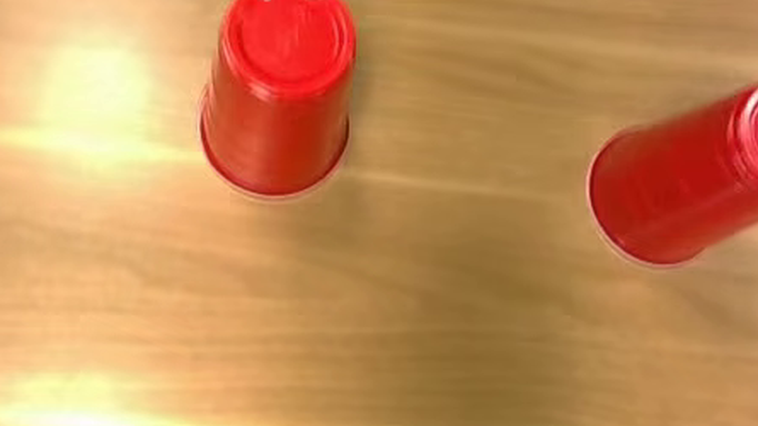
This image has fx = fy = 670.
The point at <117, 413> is 0 cm above the table.
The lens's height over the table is 40 cm.
